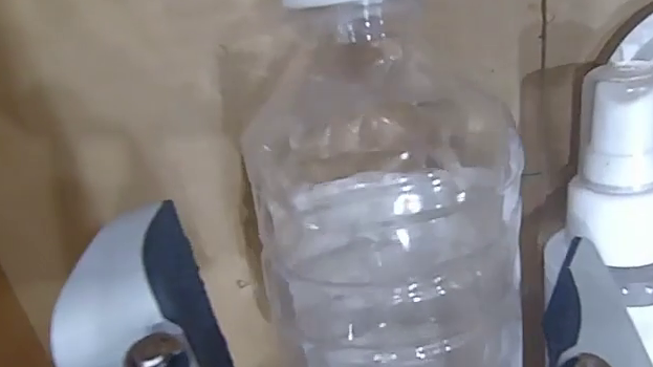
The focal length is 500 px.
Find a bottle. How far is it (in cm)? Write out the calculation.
Position in the image: (386, 167)
Edge pixels: (261, 236), (518, 191)
Apparent size = √((518 − 261)² + (236 − 191)²) = 261 px
Actual size ≈ 6.3 cm
Distance from the camera = focal length × actual size ÷ apparent size = 500 × 6.3 ÷ 261 = 12.1 cm
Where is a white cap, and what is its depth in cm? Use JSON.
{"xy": [629, 182], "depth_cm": 12.9}
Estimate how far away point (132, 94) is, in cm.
14.3
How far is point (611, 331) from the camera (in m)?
0.101
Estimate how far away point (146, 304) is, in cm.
9.4
